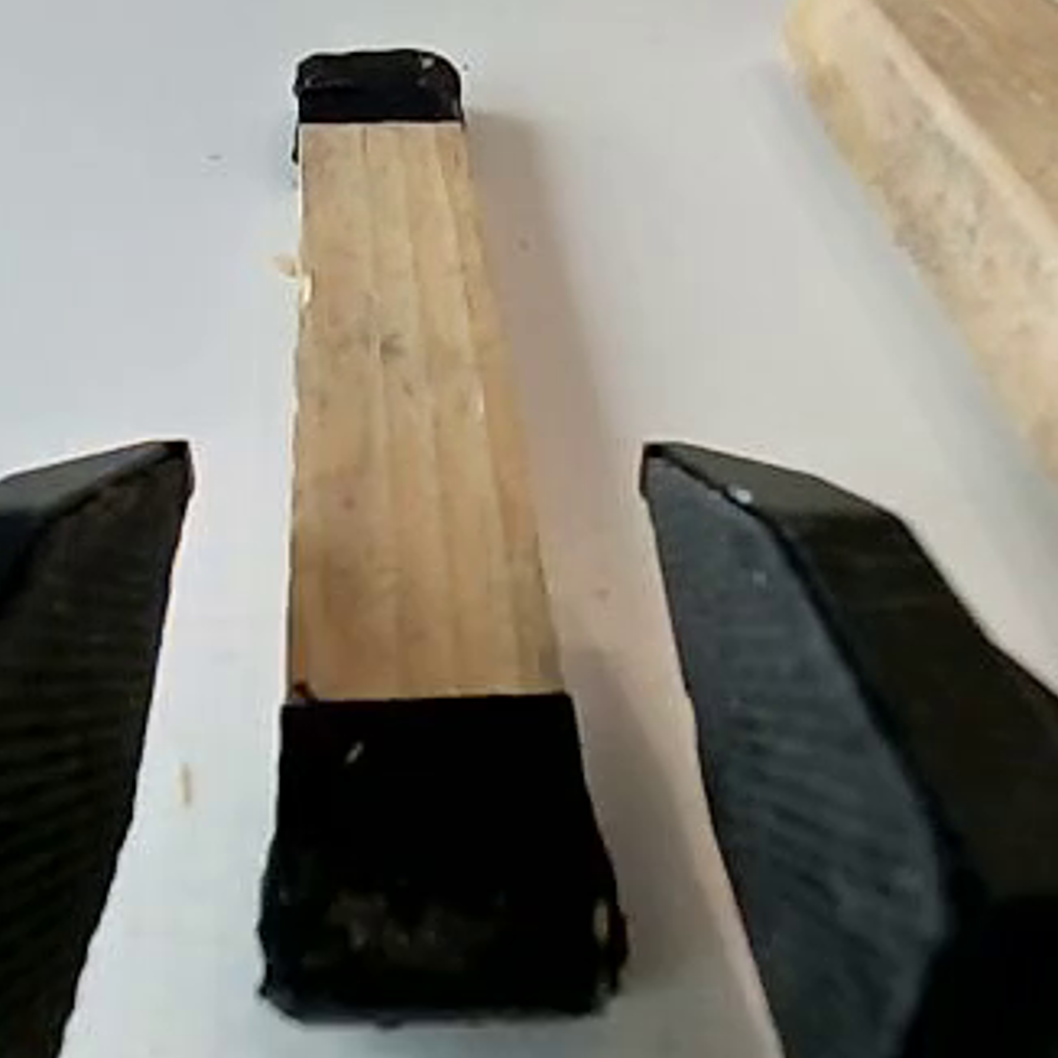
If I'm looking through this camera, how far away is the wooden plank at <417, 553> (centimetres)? 10.3 cm
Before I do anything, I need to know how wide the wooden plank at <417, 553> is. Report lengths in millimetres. 26 mm
